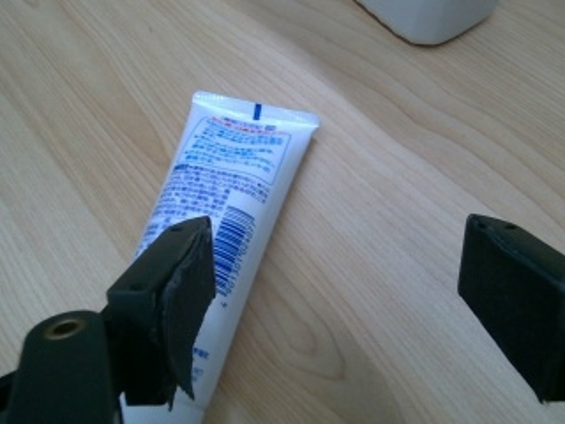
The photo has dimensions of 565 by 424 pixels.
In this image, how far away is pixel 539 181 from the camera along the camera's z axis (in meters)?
0.172

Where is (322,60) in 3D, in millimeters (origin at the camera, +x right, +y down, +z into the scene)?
(22, -82, 207)

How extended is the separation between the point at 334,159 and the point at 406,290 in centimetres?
6.8

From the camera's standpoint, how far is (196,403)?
12.0cm

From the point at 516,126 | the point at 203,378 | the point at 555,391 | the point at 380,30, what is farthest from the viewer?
the point at 380,30

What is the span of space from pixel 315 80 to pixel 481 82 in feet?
0.290

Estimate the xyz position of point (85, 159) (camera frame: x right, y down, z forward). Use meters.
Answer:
(-0.092, -0.025, 0.185)

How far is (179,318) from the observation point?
0.074m

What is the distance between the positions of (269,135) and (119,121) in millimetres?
79

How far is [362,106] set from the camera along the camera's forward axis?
19.3 cm

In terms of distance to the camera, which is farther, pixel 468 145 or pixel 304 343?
pixel 468 145

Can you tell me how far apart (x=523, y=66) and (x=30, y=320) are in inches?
10.45

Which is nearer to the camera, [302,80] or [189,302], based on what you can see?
[189,302]

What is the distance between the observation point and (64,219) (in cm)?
17.3

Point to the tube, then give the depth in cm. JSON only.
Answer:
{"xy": [223, 204], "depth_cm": 14.1}

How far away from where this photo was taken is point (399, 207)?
0.169 metres

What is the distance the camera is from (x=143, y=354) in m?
0.067

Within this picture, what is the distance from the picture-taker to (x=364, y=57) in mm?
207
